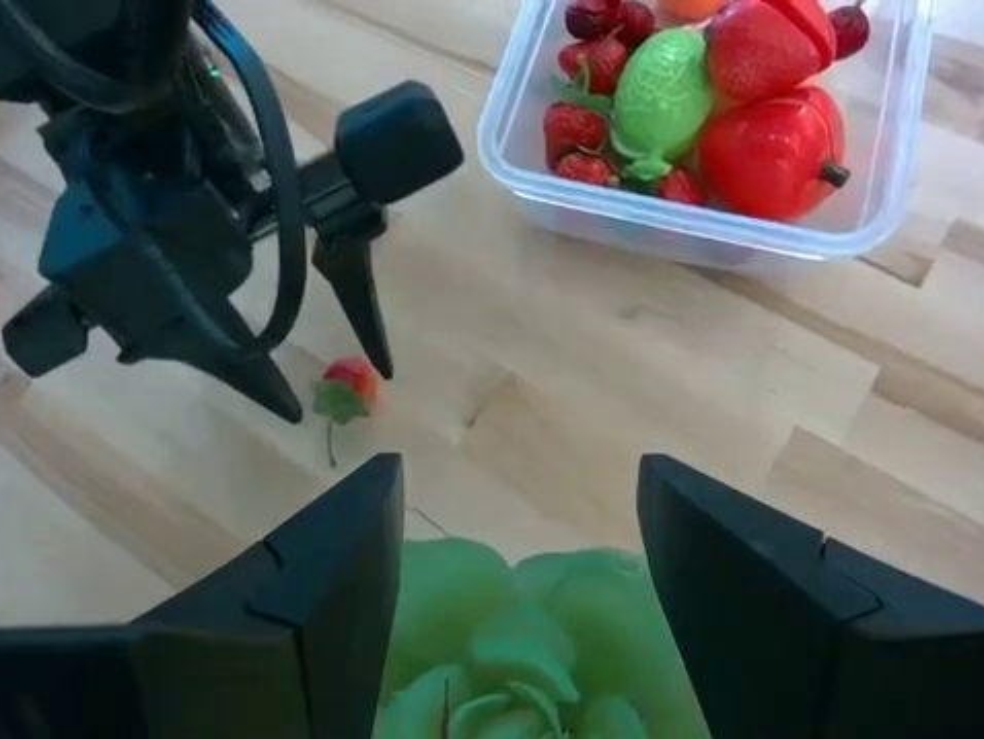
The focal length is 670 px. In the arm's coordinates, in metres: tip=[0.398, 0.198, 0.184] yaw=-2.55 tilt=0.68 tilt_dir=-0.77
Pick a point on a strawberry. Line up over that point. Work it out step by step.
Strawberry: pixel (575, 130)
Where the gripper would land: (574, 545)
Error right in the image ≈ 0.008 m
Error up in the image ≈ 0.190 m
Image right, in the arm's axes = (cos(yaw), sin(yaw)) = (cos(-2.55), sin(-2.55)) = (-0.830, -0.558)
Image up, in the arm's axes = (-sin(yaw), cos(yaw)) = (0.558, -0.830)
Move = error right · image right + error up · image up = 0.008 · (-0.830, -0.558) + 0.190 · (0.558, -0.830) = (0.099, -0.162) m
Goal = tip + move = (0.398, 0.198) + (0.099, -0.162) = (0.497, 0.036) m
Distance to move = √(0.099² + (-0.162)²) = 0.190 m
Lined up already (within 0.02 m)? 0.190 ≥ 0.02, so no
